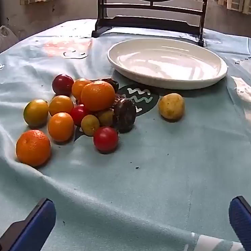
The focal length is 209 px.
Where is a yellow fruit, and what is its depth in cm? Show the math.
Pixel: (171, 106)
Opposite edges: (171, 93), (171, 122)
Size in pixels = 122 - 93 = 29 px
Physical size ≈ 4.2 cm
Depth = focal length · physical size / size in pixels = 209 · 4.2 / 29 = 30.3 cm
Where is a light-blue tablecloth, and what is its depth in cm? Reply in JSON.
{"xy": [213, 156], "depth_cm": 25.1}
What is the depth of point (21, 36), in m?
1.33
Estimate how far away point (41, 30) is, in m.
1.29
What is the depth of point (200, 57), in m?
0.47
